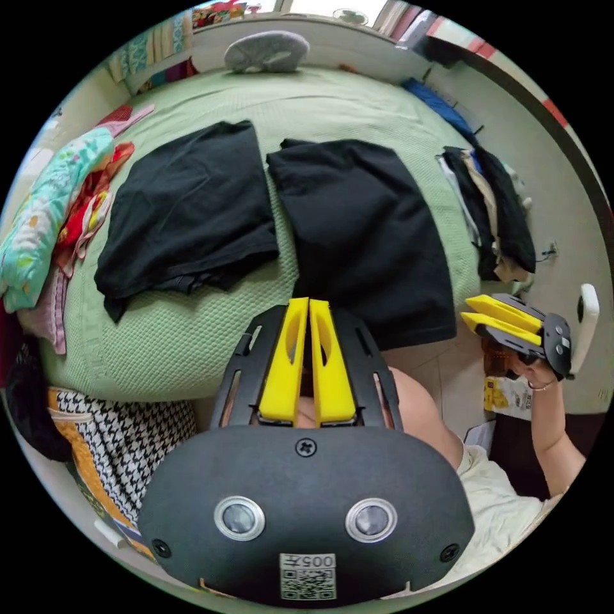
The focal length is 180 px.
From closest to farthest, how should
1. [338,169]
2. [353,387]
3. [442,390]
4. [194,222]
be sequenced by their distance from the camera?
1. [353,387]
2. [194,222]
3. [338,169]
4. [442,390]

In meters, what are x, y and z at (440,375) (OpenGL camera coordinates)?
(0.737, -0.360, -0.814)

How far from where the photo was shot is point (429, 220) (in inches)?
10.50

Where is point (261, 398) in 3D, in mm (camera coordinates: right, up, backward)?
(-20, -36, -68)

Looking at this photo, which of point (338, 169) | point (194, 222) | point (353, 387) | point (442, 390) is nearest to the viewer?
point (353, 387)

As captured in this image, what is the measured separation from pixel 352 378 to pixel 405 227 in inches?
11.36

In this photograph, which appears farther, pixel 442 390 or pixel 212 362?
pixel 442 390

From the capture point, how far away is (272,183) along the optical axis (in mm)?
243

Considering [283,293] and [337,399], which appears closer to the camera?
[337,399]

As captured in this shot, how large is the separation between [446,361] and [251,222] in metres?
1.133

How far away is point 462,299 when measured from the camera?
304 mm

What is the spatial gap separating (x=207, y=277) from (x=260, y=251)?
3.07 inches

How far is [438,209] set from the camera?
0.305 m

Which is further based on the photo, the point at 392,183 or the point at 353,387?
the point at 392,183

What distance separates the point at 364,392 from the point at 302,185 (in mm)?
283

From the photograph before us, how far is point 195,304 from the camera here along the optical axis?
0.218 m

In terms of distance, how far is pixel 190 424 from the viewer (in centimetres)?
47.9

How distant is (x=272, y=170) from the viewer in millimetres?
234

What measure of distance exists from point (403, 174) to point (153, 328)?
506 mm

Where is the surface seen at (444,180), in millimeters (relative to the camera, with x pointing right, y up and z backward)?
(367, 357, -324)

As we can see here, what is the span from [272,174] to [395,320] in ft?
0.998

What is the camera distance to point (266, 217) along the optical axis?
22.9 cm

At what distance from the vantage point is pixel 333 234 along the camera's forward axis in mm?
240
